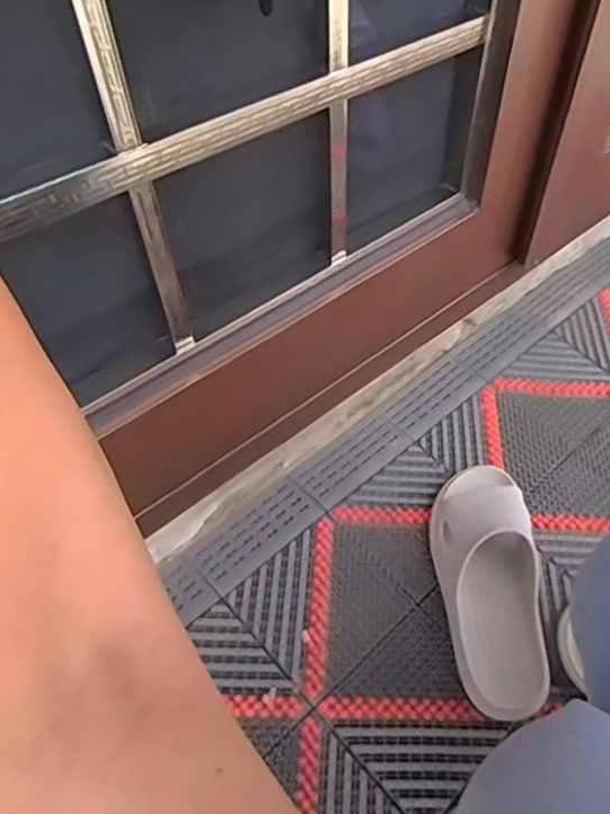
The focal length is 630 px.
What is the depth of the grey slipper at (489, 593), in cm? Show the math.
Edges: (467, 468), (524, 719)
Actual size parallel to the image plane ≈ 27.5 cm
Size in pixels = √((524 - 467)² + (719 - 468)²) = 257 px
Distance from the camera = focal length · actual size / size in pixels = 630 · 27.5 / 257 = 67.4 cm
